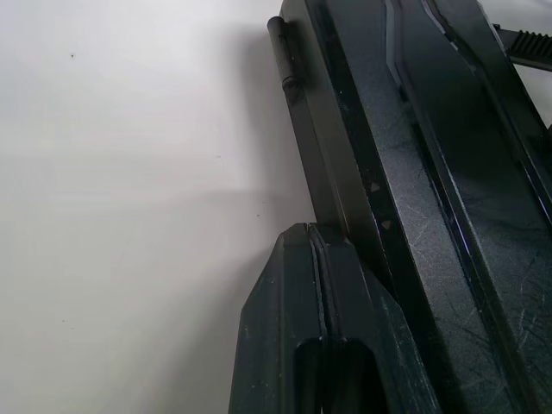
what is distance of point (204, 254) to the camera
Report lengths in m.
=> 0.096 m
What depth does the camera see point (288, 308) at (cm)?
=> 6.2 cm
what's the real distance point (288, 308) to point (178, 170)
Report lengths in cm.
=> 6.2 cm
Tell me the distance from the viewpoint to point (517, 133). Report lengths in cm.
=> 10.4 cm
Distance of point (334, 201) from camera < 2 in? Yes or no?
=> no
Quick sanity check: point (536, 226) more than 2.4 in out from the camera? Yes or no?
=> yes
